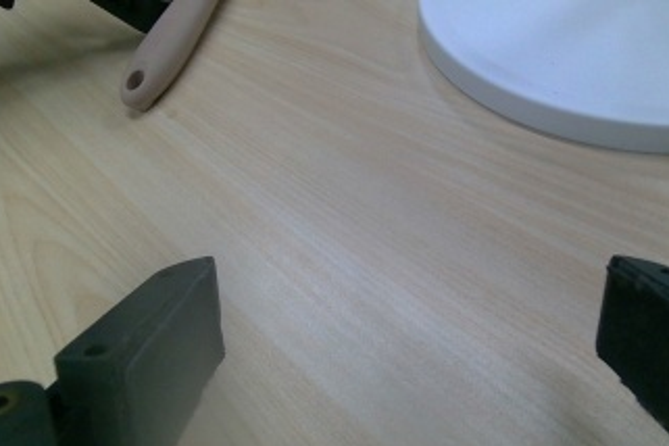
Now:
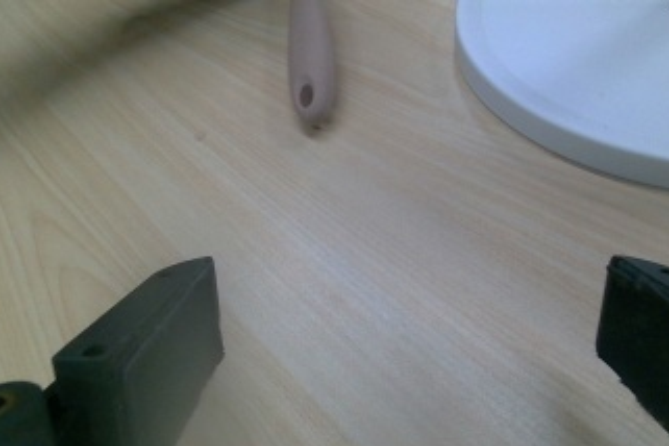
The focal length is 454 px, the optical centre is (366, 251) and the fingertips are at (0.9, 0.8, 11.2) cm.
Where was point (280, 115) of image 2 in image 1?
[248, 91]
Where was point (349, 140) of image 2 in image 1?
[314, 113]
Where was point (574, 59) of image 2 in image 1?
[528, 31]
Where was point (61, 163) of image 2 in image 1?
[31, 141]
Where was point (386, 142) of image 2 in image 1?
[350, 114]
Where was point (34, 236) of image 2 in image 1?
[9, 216]
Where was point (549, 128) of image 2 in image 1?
[505, 96]
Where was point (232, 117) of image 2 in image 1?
[202, 95]
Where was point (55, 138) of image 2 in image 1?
[23, 118]
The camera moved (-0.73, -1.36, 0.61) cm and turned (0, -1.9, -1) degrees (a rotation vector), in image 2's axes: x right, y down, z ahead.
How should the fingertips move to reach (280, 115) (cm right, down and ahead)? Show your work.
Same point in image 1: (248, 91)
Lens distortion: small
Corrected for the turn = (248, 91) rotated by (0, 1.9, 1) degrees = (267, 90)
Disparity in y = 90 - 115 = -25 px
Pixels from centre = 90 - 251 = -161 px
Depth = (focal length × move down - pixels from centre × move ahead) / disparity = (454 × (-1.36) - (-161) × 0.61) / (-25) = (-617.44 - (-98.21)) / (-25) = -519.23 / (-25) = 20.8 cm
Right of the camera = (x - centre x) × depth / focal length = (280 - 366) × 20.8 / 454 = -3.9 cm
Down from the camera = (y - centre y) × depth / focal length = (115 - 251) × 20.8 / 454 = -6.2 cm
Offset = (right, down, depth) - fingertips = (-3.9, -6.2, 20.8) - (0.9, 0.8, 11.2) = (-4.8, -7.0, 9.6) cm
If I closed now, would that point be between the fingertips? no
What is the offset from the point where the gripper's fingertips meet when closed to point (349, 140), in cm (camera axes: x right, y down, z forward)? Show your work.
Same point in image 1: (314, 113)
Lens distortion: small
Corrected for the turn = (314, 113) rotated by (0, 1.9, 1) degrees = (332, 113)
Disparity in y = 113 - 140 = -27 px
Pixels from centre = 113 - 251 = -138 px
Depth = (focal length × move down - pixels from centre × move ahead) / disparity = (454 × (-1.36) - (-138) × 0.61) / (-27) = (-617.44 - (-84.18)) / (-27) = -533.26 / (-27) = 19.8 cm
Right of the camera = (x - centre x) × depth / focal length = (349 - 366) × 19.8 / 454 = -0.7 cm
Down from the camera = (y - centre y) × depth / focal length = (140 - 251) × 19.8 / 454 = -4.8 cm
Offset = (right, down, depth) - fingertips = (-0.7, -4.8, 19.8) - (0.9, 0.8, 11.2) = (-1.6, -5.6, 8.6) cm
If I closed now, would that point be between the fingertips? no
